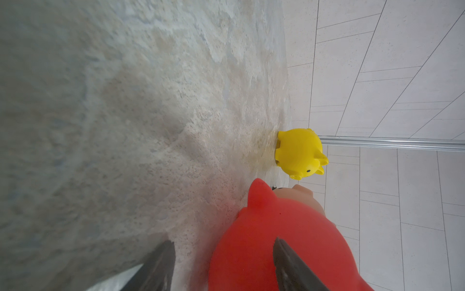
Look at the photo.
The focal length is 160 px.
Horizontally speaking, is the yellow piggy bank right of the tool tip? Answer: yes
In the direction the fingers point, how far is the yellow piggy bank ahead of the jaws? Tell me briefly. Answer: 25.3 cm or so.
